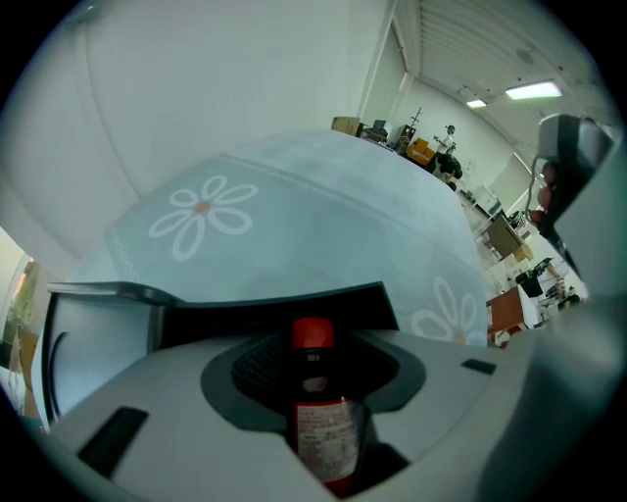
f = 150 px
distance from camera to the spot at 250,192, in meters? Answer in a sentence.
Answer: The spot at 250,192 sits 0.197 m from the camera.
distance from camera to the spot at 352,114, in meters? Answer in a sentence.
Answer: The spot at 352,114 sits 1.103 m from the camera.
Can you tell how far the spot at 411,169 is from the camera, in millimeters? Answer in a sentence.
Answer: The distance between the lens and the spot at 411,169 is 386 mm.
